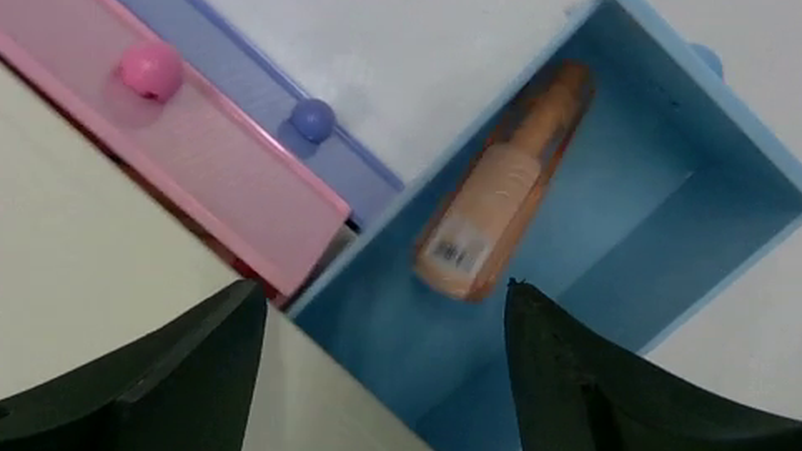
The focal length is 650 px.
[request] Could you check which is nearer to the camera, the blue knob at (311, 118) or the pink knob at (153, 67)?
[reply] the pink knob
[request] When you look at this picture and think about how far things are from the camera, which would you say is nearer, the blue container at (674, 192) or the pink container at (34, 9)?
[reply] the pink container
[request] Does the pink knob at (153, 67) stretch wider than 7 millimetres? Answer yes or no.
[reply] yes
